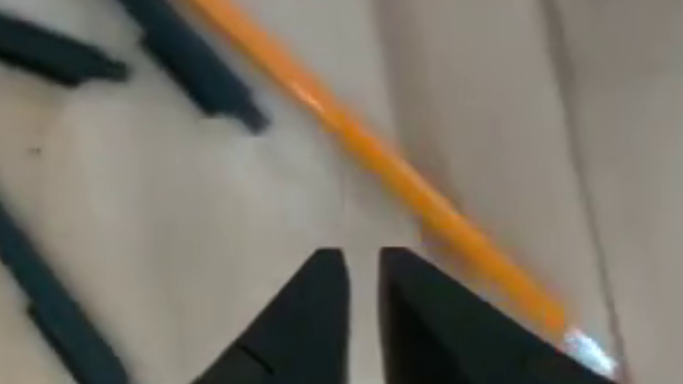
Looking at this photo, what's the depth of point 247,360?
Answer:
Roughly 7.1 cm from the viewpoint.
Is point 663,225 out past 30 cm from the camera? Return a boolean.
Answer:
False
Tell me the distance from the camera to point 181,330.
Answer:
The camera is 20.3 cm from point 181,330.
Judging from the image, how far is point 517,40 from point 663,225?
Answer:
Roughly 6.2 cm.
So how far away from us is point 467,266 in this picture?
Answer:
Looks like 20.1 cm.
How far is it from point 327,177 over to point 467,266?
Answer:
Somewhere around 4.4 cm.
How far away from the viewer does point 517,40 sit?
Answer:
It's roughly 19.9 cm from the lens.
